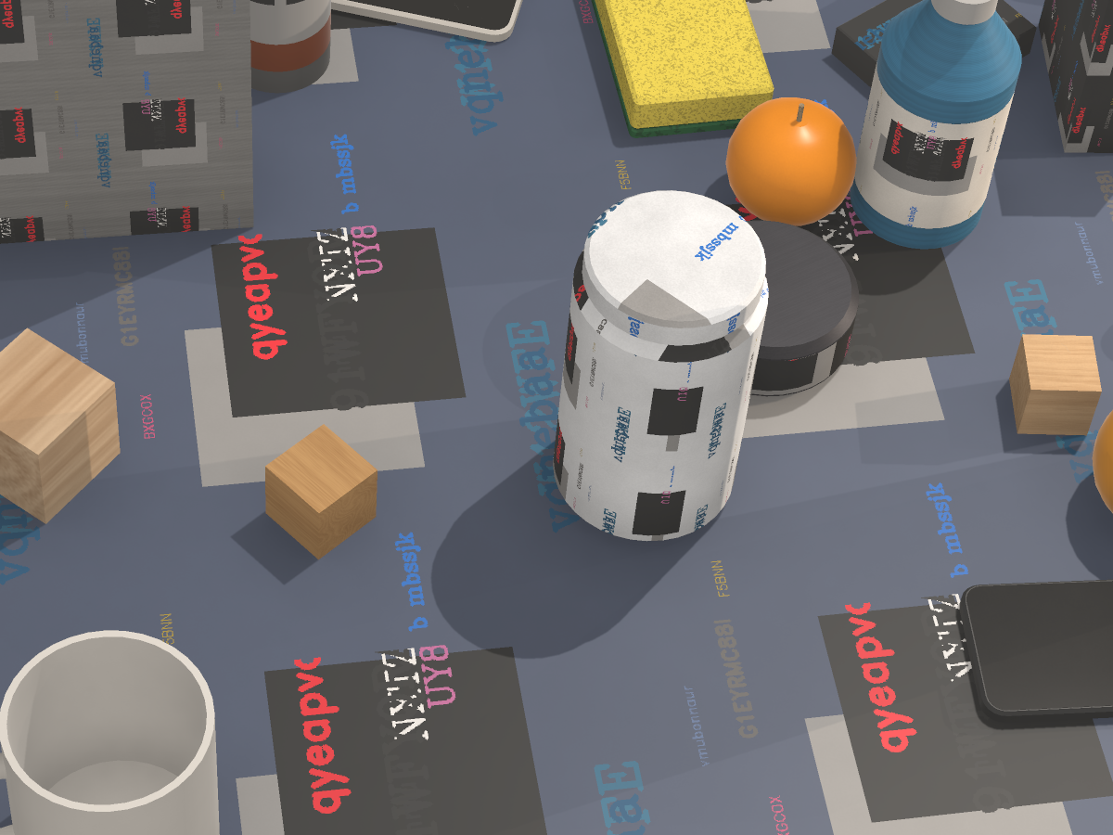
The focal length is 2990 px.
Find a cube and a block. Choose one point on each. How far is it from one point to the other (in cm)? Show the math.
Cube: at (52, 425), depth ≈ 128.5 cm
Block: at (321, 491), depth ≈ 129.2 cm
Difference across the image ≈ 11.9 cm
Depth difference = 129.2 − 128.5 = 0.7 cm
Total distance = √(difference across the image² + depth difference²) = √(11.9² + 0.7²) = 11.9 cm
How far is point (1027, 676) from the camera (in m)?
1.29
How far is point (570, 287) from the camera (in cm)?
142.0
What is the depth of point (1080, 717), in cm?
128.5
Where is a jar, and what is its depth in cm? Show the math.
Position in the image: (658, 364)
Edges: (565, 355), (753, 376)
Span in pixels = √((753 − 565)² + (376 − 355)²) = 189 px
Real span ≈ 8.0 cm
Distance = focal length × real span ÷ span in pixels = 2990 × 8.0 ÷ 189 = 126.6 cm
